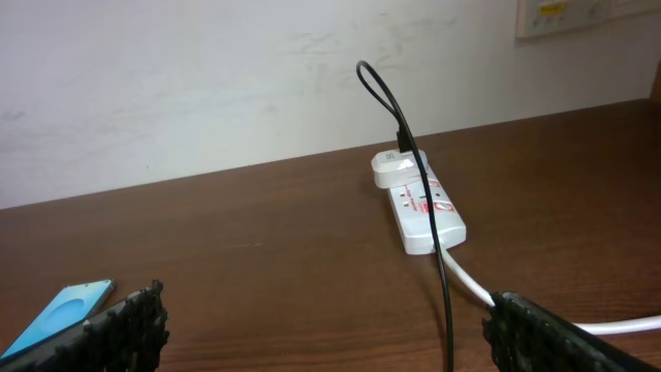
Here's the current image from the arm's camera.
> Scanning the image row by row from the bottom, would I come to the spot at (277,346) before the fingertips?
Yes.
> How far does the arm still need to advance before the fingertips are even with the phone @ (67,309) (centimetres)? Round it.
20 centimetres along the approach axis.
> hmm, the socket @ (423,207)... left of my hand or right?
Looks like right.
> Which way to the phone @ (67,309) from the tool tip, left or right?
It's left for the phone @ (67,309).
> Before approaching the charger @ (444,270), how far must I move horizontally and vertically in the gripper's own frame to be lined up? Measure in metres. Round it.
Shift 0.11 metres to the right and 0.13 metres down.
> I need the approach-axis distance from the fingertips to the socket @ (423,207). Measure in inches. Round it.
Looks like 10 inches.
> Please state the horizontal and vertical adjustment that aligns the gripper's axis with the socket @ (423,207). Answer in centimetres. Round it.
To line the gripper up with the socket @ (423,207) in its own frame, it should move 11 centimetres to the right and 11 centimetres down.
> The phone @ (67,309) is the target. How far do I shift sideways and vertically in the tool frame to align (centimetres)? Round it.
The alignment correction needed for the phone @ (67,309) in the end effector's frame is 29 centimetres to the left and 21 centimetres down.
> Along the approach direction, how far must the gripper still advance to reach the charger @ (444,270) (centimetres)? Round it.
The charger @ (444,270) is 18 centimetres ahead.
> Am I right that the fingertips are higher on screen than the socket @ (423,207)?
No.
